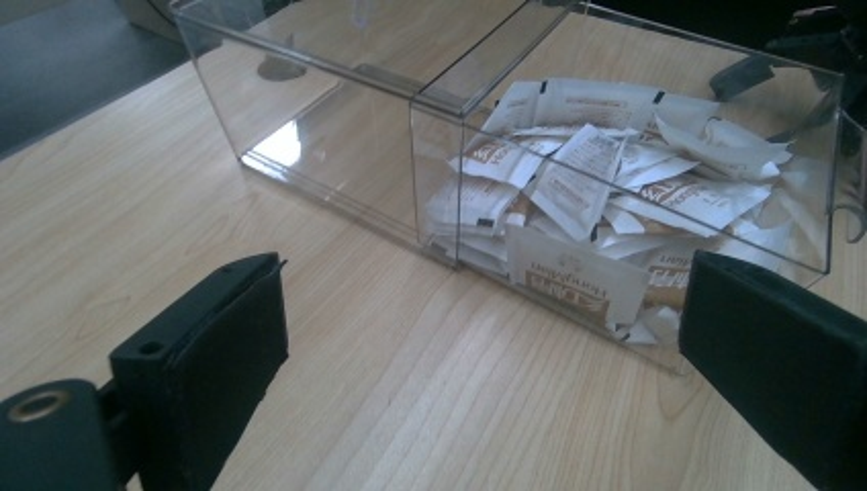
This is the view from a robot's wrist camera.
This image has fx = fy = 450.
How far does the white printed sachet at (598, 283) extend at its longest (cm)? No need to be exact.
~7 cm

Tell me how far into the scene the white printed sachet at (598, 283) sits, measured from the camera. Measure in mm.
~209 mm

